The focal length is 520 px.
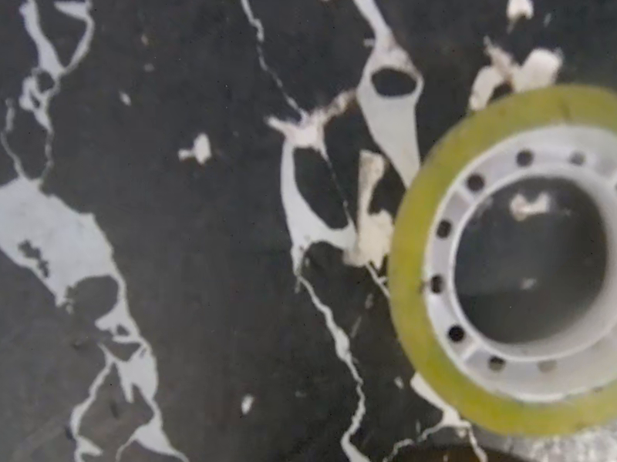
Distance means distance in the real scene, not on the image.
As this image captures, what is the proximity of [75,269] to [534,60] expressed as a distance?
8.2 cm

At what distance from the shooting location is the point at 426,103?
85 millimetres

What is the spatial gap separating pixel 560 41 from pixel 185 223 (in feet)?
0.218

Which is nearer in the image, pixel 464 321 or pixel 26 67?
pixel 464 321

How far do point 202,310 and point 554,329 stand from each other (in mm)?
60

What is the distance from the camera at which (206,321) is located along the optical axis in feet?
0.300

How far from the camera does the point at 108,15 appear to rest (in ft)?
0.306

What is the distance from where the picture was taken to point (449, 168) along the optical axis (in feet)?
0.240

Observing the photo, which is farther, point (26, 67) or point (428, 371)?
point (26, 67)

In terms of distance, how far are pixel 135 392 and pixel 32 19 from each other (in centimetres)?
5.9

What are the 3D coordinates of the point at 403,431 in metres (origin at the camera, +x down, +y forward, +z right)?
(0.033, 0.086, 0.017)

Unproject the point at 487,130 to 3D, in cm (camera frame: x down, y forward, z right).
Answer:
(-1.3, 7.1, 2.5)

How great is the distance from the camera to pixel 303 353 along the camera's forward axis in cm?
8.9

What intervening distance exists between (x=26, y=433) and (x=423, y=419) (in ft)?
0.233

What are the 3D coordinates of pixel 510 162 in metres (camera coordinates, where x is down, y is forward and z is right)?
(-0.009, 0.074, 0.030)

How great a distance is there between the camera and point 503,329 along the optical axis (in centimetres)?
8.3

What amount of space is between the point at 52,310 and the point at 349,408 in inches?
2.11

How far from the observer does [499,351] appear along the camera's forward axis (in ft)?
0.249

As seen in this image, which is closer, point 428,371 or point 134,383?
point 428,371

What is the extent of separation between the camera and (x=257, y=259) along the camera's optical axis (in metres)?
0.090

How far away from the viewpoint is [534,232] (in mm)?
82
